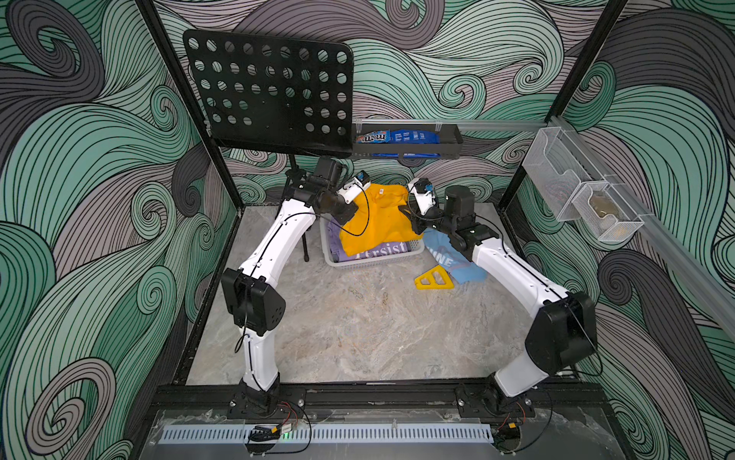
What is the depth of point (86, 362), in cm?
57.5
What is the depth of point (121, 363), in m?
0.657
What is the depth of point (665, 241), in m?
0.588
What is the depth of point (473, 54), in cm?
83.5
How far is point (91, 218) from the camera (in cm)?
58.2
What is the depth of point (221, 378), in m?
0.793
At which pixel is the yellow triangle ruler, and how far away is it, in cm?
(437, 278), 99.8 cm
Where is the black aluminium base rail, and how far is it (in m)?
(170, 399), 0.755 m
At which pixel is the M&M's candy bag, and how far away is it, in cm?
(374, 137), 93.2 cm
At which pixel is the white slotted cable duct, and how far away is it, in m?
(170, 434), 0.702 m
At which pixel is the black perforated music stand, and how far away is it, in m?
(293, 96), 0.695 m
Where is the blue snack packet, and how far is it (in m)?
(404, 136), 0.944 m
